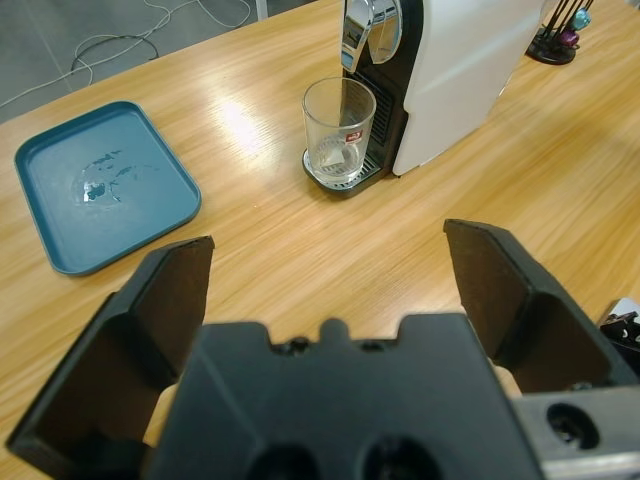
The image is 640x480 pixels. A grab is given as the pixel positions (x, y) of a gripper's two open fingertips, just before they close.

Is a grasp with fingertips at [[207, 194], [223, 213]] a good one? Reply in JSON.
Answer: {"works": false, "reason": "misses"}

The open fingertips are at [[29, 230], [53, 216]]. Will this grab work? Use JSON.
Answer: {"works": true}

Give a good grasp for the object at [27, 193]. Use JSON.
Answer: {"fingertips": [[158, 155], [178, 145]]}

